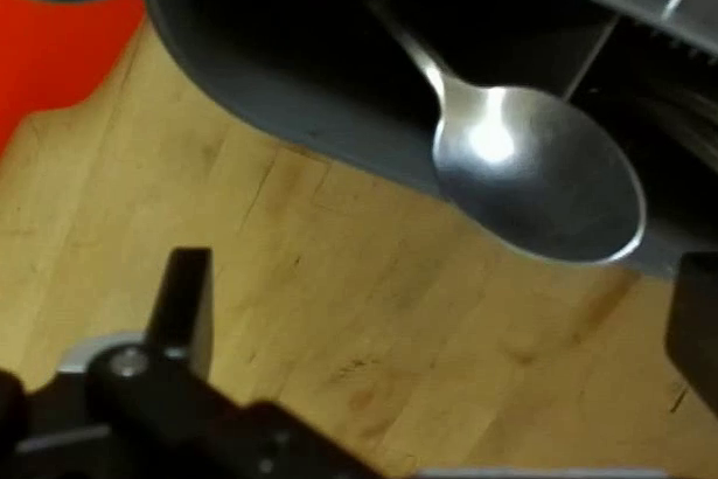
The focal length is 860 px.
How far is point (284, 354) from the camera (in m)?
0.41
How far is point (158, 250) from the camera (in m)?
0.38
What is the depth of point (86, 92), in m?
0.34
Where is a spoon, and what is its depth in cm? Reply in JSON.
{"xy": [538, 173], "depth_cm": 18.6}
